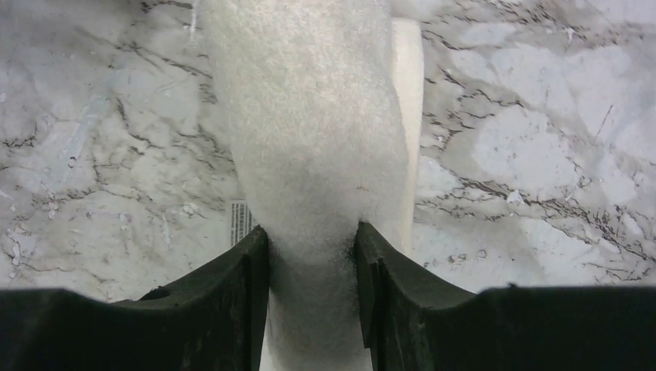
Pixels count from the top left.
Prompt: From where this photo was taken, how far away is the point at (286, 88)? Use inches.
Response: Somewhere near 4.9 in.

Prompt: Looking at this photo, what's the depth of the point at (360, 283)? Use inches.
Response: Looks like 4.6 in.

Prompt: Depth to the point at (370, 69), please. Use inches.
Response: It's 5.4 in away.

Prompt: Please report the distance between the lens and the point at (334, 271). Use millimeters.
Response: Close to 135 mm.

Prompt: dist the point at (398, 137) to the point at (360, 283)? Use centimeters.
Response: I get 6.6 cm.

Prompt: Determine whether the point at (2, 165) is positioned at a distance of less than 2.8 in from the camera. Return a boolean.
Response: False

